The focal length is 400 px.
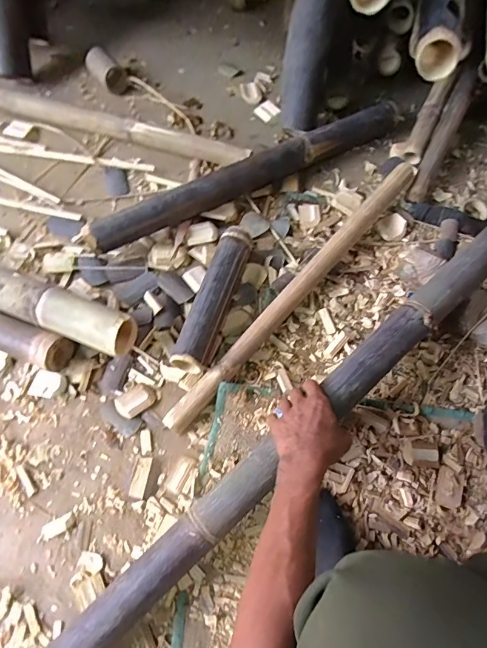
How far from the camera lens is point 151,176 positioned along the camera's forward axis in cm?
86.4

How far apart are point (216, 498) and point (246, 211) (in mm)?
543

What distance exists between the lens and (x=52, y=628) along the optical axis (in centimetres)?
51.5

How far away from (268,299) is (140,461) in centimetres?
34.7

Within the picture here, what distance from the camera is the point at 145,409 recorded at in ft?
2.136

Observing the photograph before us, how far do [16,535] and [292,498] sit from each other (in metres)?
0.455

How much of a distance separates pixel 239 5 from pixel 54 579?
122.4cm

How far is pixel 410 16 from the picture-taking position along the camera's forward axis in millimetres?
848

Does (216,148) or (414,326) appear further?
(216,148)

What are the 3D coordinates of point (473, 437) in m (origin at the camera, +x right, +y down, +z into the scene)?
(0.372, 0.190, 0.578)

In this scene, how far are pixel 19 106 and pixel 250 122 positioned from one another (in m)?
0.458

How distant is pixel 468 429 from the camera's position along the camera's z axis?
0.584m

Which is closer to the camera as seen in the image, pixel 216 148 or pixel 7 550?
pixel 7 550

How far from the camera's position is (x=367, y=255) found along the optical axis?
0.754 meters

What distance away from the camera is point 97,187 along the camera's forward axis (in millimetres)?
873

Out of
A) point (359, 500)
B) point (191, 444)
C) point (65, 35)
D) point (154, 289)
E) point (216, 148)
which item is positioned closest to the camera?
point (359, 500)

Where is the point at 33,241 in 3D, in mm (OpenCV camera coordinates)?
(-380, -130, 822)

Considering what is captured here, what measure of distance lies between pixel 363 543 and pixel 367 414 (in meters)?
0.196

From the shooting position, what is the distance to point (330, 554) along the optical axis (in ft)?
1.555

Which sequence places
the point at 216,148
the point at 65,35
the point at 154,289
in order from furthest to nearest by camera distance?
the point at 65,35 → the point at 216,148 → the point at 154,289

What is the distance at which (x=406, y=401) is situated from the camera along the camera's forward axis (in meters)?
0.601

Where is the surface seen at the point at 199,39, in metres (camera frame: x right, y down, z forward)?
(-0.087, -0.624, 1.064)

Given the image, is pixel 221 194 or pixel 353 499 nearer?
pixel 353 499
